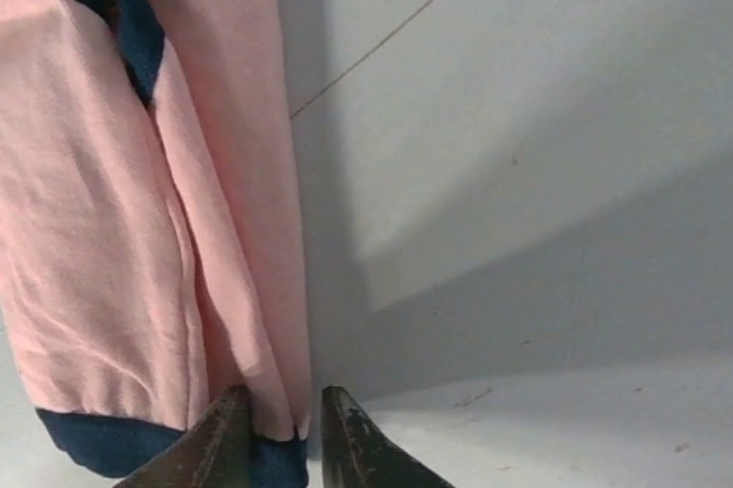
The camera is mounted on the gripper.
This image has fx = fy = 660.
Question: For alignment with the cloth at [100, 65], is a rightward move of the end effector required?
[A] No [B] Yes
Answer: A

Question: How far forward along the approach axis does the cloth sit relative to the gripper's fingertips?
[A] 61 mm [B] 29 mm
Answer: B

